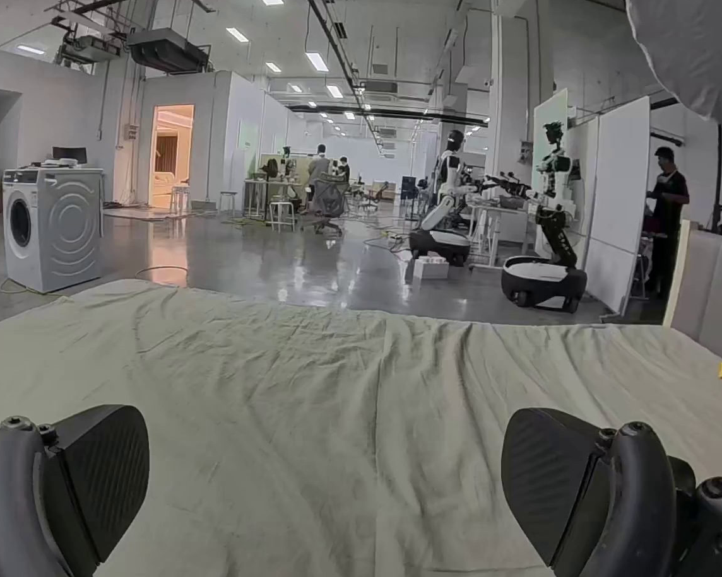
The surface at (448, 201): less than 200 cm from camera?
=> No.
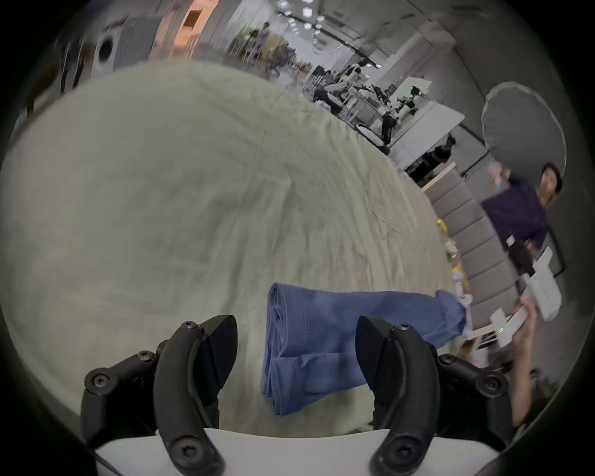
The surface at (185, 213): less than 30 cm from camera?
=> Yes.
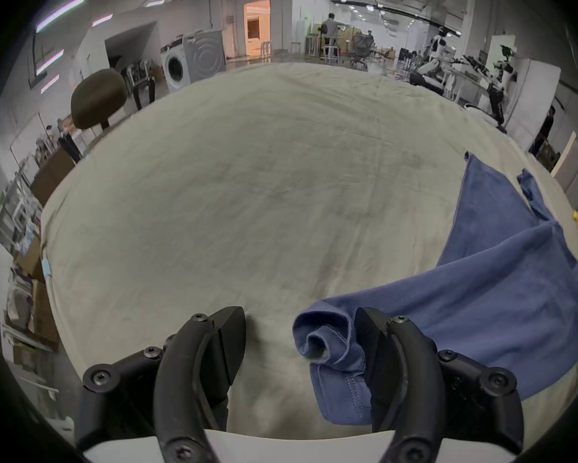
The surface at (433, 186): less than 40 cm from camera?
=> Yes.
